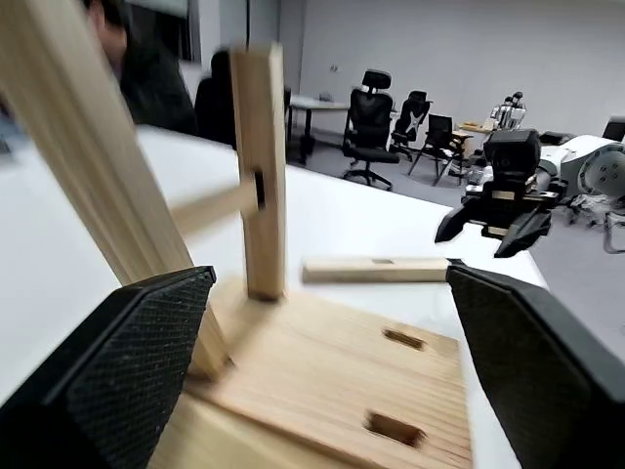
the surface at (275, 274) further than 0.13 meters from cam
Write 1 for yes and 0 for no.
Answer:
1
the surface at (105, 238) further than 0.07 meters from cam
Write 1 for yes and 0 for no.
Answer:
1
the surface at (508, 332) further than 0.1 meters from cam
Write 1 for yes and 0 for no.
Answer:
0
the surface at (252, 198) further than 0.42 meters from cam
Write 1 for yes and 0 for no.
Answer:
0
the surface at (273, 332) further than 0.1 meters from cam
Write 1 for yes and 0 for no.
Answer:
1
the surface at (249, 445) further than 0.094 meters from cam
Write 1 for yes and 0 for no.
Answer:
1
